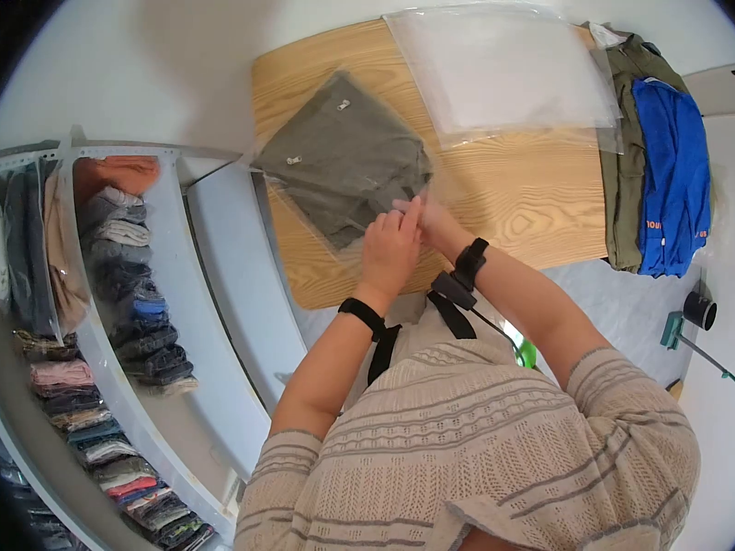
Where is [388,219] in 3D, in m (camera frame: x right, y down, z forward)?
(0.029, -0.078, 0.384)

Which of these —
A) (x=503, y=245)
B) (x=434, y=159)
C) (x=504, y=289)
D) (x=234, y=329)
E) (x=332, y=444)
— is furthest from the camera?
(x=234, y=329)

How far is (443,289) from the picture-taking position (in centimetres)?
40.5

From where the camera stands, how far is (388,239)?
38.1 cm

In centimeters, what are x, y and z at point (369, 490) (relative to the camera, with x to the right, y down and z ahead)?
(-0.2, 15.7, 16.4)

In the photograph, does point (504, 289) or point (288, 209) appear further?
point (288, 209)

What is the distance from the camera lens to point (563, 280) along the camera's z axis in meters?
1.136

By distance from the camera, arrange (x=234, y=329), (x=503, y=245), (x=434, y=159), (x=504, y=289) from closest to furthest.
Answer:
(x=504, y=289), (x=434, y=159), (x=503, y=245), (x=234, y=329)

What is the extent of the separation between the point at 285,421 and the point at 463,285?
0.300 metres

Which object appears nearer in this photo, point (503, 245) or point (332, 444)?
point (332, 444)

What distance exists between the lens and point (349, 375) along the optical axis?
0.352m

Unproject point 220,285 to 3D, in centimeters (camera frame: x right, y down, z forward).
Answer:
(-71.3, 4.0, 123.1)

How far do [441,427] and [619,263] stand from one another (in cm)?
60.0

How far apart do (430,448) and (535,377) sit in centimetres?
11.7

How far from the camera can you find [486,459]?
156 mm

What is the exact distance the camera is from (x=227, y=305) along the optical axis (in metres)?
1.259

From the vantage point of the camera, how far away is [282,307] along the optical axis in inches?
47.35

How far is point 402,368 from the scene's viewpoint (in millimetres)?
338

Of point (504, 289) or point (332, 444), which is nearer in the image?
point (332, 444)

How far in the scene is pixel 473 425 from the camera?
0.189 m

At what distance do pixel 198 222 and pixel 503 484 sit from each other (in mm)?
1443

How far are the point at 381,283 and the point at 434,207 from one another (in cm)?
14.3

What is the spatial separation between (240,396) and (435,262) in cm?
76.7
